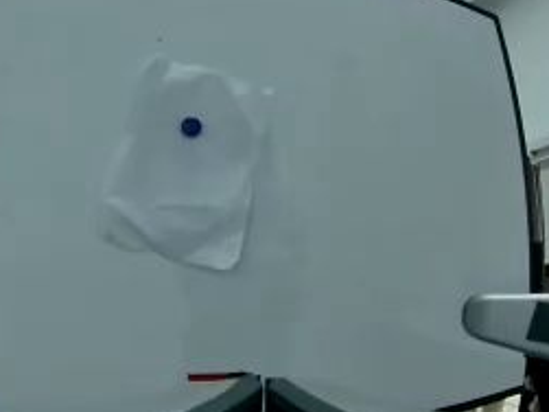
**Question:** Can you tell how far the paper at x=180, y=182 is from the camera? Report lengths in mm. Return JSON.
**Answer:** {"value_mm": 467}

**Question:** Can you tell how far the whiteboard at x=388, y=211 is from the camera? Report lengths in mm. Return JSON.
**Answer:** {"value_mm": 524}

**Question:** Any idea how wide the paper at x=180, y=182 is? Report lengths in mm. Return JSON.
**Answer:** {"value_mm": 201}

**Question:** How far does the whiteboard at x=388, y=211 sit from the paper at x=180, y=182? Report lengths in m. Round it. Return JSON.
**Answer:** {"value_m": 0.33}

